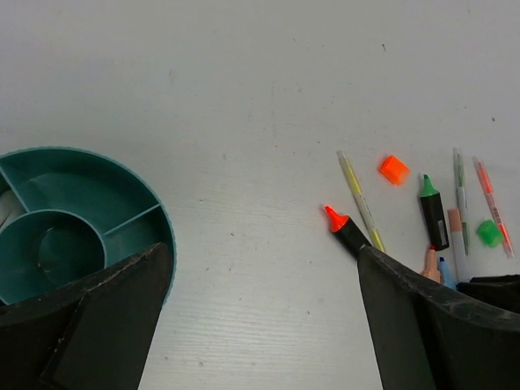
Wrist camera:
Query: Tell me the sideways offset of the round teal tub located at x=81, y=189 relative to the end effector. Measure in cm. Number only. Count right as positive.
Result: -15.8
Query: What's the z-distance of the round teal tub located at x=81, y=189 from the camera in cm? Number only.
Result: 28.8
